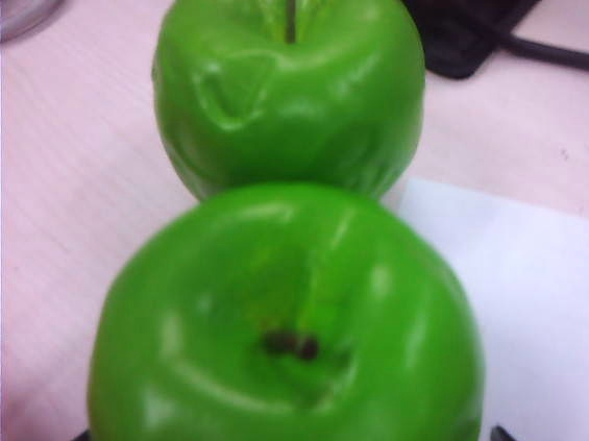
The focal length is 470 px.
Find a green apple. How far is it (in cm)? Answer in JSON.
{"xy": [276, 89], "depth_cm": 10.8}
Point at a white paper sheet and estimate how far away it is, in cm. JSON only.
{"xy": [566, 289], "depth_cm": 15.5}
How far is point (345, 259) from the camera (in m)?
0.09
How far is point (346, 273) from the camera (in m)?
0.08
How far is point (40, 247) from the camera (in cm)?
16.7
